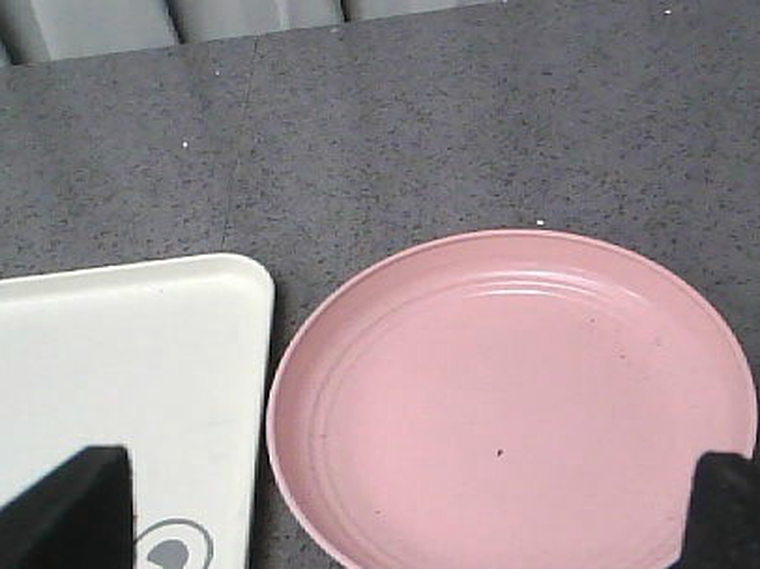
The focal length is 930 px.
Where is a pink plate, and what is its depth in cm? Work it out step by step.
Position in the image: (495, 412)
Endpoints: (268, 423), (755, 423)
Span in pixels = 755 - 268 = 487 px
Actual span ~ 19.6 cm
Depth = focal length * actual span / span in pixels = 930 * 19.6 / 487 = 37.4 cm
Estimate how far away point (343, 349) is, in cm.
43.3
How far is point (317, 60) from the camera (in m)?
0.676
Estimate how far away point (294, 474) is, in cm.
37.8
